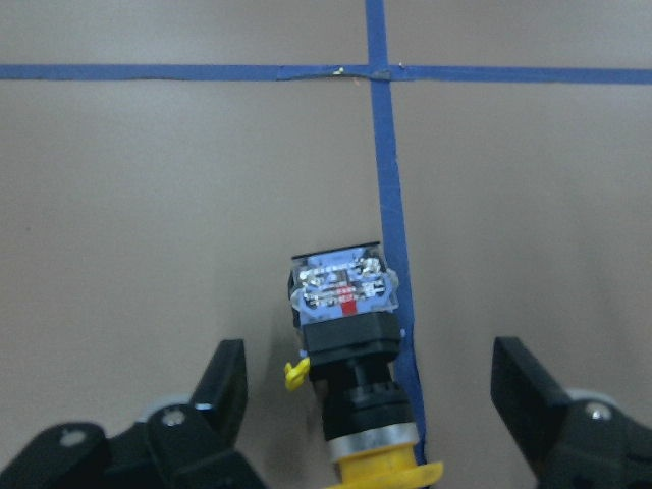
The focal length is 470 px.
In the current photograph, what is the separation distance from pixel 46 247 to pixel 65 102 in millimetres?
74

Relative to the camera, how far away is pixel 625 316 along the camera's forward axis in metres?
0.19

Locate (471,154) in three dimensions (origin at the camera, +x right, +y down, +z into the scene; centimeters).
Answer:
(6.6, -4.2, 21.8)

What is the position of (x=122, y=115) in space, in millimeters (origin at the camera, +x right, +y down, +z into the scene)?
(-94, -60, 216)

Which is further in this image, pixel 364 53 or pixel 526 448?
pixel 364 53

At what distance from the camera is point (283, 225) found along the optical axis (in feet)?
0.64

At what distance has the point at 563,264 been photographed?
0.20 metres

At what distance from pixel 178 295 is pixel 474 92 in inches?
6.69

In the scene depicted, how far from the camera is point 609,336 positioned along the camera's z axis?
0.18 meters

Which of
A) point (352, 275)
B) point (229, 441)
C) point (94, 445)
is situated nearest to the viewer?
point (94, 445)

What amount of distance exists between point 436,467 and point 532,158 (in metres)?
0.15

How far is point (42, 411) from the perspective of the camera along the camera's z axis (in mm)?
160

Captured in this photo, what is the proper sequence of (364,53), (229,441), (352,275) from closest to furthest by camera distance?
1. (229,441)
2. (352,275)
3. (364,53)

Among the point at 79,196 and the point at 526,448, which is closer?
the point at 526,448

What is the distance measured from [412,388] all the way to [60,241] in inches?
5.81

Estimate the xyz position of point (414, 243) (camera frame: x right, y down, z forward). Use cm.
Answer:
(3.5, -0.1, 19.6)

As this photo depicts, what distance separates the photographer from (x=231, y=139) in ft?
0.70

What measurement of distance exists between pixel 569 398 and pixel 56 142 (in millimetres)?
217

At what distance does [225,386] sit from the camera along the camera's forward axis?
11.6 centimetres

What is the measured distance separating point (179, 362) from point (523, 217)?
15.2cm

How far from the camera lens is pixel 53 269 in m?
0.18

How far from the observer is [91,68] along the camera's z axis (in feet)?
0.74

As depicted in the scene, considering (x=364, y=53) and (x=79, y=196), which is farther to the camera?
(x=364, y=53)
